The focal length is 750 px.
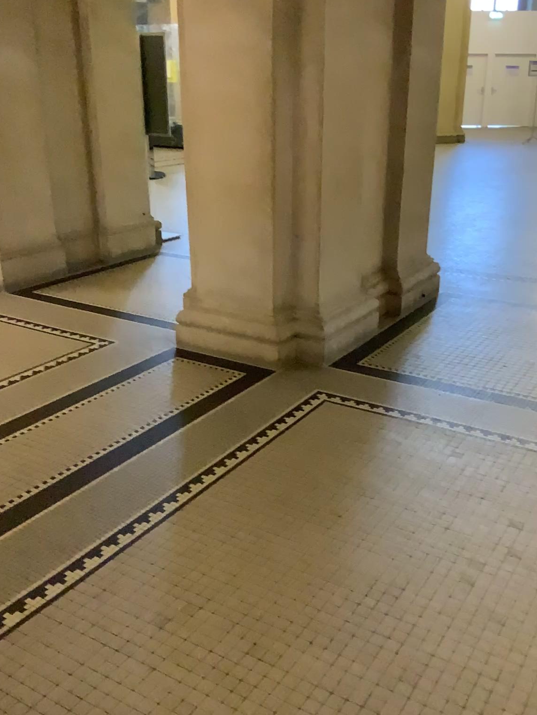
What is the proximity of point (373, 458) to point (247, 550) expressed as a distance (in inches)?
31.9

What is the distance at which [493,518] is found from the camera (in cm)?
266

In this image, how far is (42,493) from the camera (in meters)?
2.84

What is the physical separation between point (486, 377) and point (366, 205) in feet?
4.02

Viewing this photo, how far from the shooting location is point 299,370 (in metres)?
4.02

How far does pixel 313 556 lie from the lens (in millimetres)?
2472

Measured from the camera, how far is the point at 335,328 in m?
4.29

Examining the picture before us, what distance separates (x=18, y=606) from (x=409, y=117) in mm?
3544

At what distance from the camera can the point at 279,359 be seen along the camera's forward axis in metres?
4.09

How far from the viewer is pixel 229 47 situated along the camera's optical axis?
375 cm

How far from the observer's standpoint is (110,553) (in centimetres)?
250

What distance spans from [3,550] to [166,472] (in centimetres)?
70

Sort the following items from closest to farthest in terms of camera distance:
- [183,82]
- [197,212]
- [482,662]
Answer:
[482,662] < [183,82] < [197,212]

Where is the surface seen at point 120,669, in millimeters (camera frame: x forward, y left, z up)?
(2000, 396, -836)

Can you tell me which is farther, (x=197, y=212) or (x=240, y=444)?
(x=197, y=212)

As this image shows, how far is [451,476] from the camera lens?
116 inches

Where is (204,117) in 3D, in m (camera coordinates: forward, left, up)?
(3.95, 0.33, 1.26)

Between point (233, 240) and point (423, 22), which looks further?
point (423, 22)

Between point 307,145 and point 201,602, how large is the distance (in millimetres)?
2498

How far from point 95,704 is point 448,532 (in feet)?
4.27

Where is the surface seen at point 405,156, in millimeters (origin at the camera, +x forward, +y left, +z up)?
(4520, -830, 1219)

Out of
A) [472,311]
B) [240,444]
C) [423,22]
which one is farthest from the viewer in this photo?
[472,311]

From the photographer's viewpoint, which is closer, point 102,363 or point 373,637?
point 373,637
